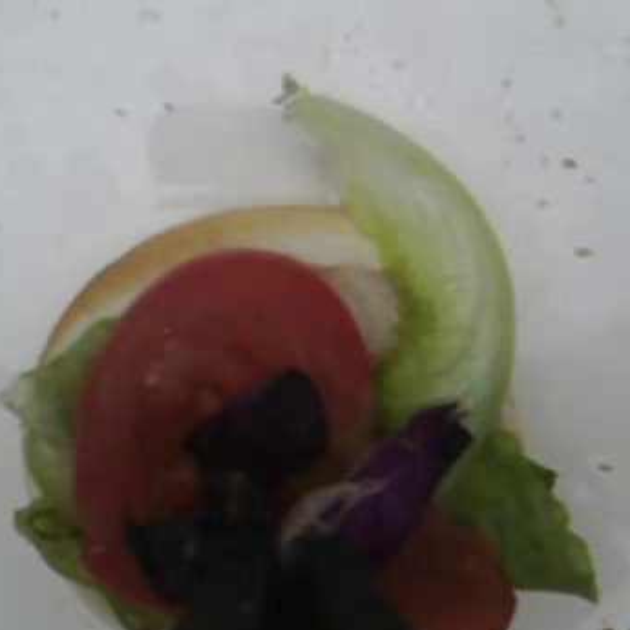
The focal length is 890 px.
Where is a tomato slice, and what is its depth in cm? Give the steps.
Location: (234, 318)
Edges: (84, 515), (334, 293)
Apparent size = sqrt((334 - 84)**2 + (515 - 293)**2) = 334 px
Real size ~ 5.5 cm
Depth = focal length * real size / apparent size = 890 * 5.5 / 334 = 14.7 cm
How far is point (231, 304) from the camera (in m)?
0.146
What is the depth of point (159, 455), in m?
0.148
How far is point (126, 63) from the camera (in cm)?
16.0
